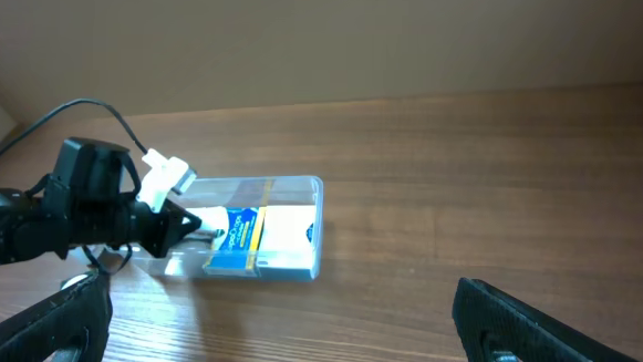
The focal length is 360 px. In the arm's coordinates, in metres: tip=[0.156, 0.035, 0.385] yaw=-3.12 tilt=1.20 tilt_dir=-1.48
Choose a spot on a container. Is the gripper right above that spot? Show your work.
Container: at (266, 246)
Spot straight below the gripper: below the image
Error right in the image ≈ -0.106 m
Error up in the image ≈ 0.236 m
Image right, in the arm's axes = (cos(yaw), sin(yaw)) = (cos(-3.12), sin(-3.12)) = (-1.000, -0.022)
Image up, in the arm's axes = (-sin(yaw), cos(yaw)) = (0.022, -1.000)
Move = error right * image right + error up * image up = -0.106 * (-1.000, -0.022) + 0.236 * (0.022, -1.000) = (0.111, -0.234) m
New position = tip + move = (0.156, 0.035) + (0.111, -0.234) = (0.267, -0.199) m
Length of the move = sqrt(0.111^2 + (-0.234)^2) = 0.259 m
Lined up (within 0.02 m)? 0.259 >= 0.02, so no
